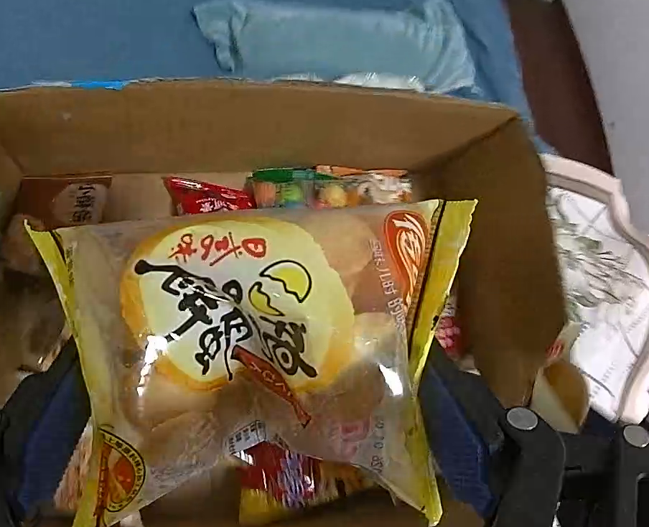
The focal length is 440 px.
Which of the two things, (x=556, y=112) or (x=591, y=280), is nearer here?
(x=591, y=280)

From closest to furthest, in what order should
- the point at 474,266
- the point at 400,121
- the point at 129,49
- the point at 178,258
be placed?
the point at 178,258 < the point at 400,121 < the point at 474,266 < the point at 129,49

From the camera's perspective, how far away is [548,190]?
10.39 inches

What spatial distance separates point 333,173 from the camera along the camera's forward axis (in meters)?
0.296

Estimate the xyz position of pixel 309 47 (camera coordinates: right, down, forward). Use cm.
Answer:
(-1.6, -32.5, 61.1)

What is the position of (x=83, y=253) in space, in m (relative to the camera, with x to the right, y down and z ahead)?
(-0.056, -0.001, 0.092)

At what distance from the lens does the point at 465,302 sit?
33.2 cm

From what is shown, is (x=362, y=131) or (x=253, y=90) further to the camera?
(x=362, y=131)

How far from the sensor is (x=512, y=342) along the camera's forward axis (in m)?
0.297

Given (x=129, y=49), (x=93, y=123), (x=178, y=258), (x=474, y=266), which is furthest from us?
(x=129, y=49)

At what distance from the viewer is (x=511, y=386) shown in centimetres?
29.5

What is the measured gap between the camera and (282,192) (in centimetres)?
28.1

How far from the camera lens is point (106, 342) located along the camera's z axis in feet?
0.287

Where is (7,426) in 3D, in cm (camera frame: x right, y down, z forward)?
(-6.0, 3.4, 6.5)

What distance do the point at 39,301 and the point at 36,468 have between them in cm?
18.3

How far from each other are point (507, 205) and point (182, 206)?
222mm

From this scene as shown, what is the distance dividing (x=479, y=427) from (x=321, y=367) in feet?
0.119

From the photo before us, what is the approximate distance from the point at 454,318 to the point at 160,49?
566 millimetres

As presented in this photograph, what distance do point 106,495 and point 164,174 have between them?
0.216 metres

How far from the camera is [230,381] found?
0.307 feet

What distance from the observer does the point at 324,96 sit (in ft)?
0.681

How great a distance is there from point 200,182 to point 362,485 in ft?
0.720

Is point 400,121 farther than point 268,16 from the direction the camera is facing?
No
